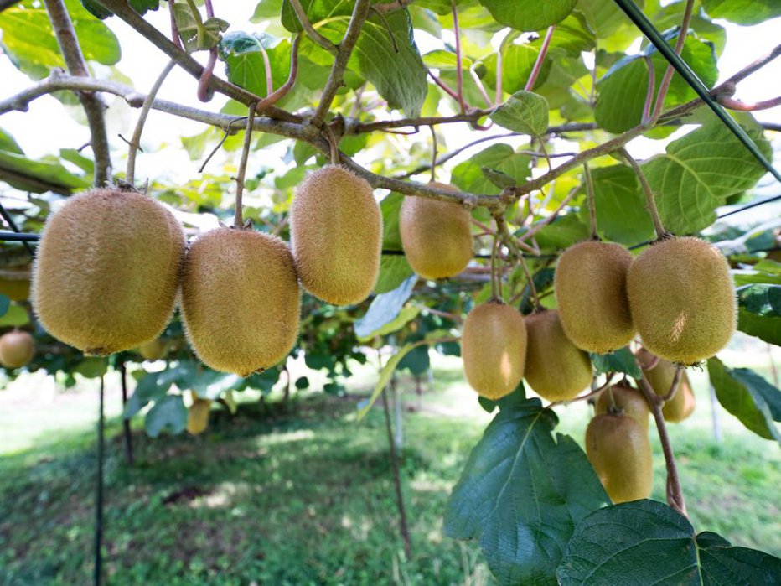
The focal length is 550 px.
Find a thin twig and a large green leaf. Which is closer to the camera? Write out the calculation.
Thin twig: pixel (142, 121), depth ≈ 22.3 cm
Large green leaf: pixel (701, 175), depth ≈ 35.8 cm
Comparison: 22.3 < 35.8
Closer to the camera: thin twig
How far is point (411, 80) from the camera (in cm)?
29.9
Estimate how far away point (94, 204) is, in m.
0.211
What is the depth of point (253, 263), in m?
0.224
